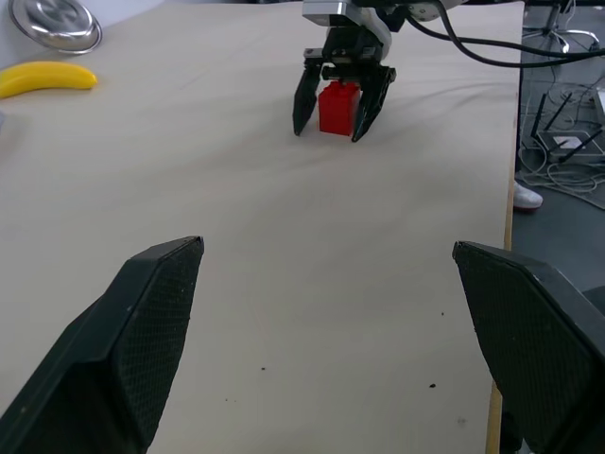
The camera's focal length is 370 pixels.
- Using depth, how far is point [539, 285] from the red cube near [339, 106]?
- About 31.2 centimetres
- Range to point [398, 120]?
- About 38.1 centimetres
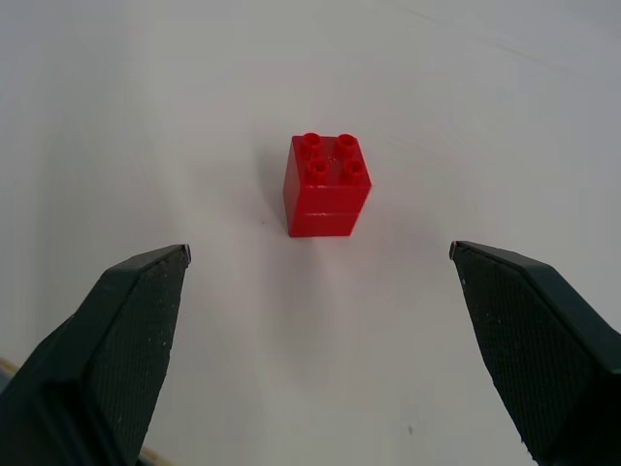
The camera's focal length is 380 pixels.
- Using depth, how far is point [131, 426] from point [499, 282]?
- About 7.6 centimetres
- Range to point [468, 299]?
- About 9.5 centimetres
